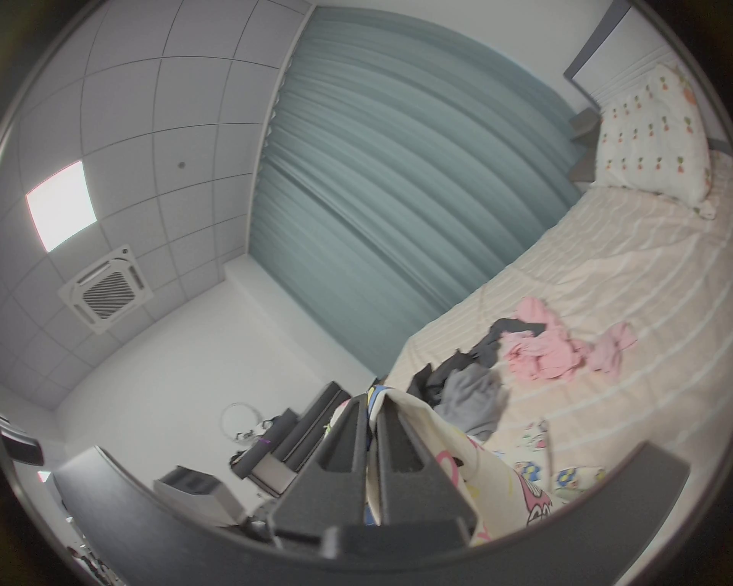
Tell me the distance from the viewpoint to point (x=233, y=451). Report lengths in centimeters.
169.3 centimeters
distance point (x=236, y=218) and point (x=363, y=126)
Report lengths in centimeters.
202.1 centimeters
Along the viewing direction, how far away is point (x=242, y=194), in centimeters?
206.3 centimeters
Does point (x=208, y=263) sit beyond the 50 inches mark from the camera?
yes
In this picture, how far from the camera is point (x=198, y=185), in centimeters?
147.8 centimeters
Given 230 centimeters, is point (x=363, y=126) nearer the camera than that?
yes
